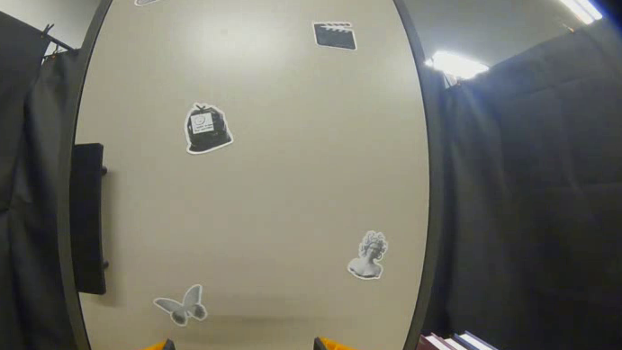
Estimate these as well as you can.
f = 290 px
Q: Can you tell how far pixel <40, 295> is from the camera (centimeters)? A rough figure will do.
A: The depth is 59 cm.
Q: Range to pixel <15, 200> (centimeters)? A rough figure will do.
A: Depth: 63 cm.
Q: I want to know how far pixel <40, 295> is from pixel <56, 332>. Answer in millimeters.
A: About 163 mm, straight-line.
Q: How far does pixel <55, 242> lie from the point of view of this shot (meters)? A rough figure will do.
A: Looks like 0.67 m.
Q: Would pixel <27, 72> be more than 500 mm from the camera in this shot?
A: yes
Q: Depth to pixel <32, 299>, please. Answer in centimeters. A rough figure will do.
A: 56 cm or so.
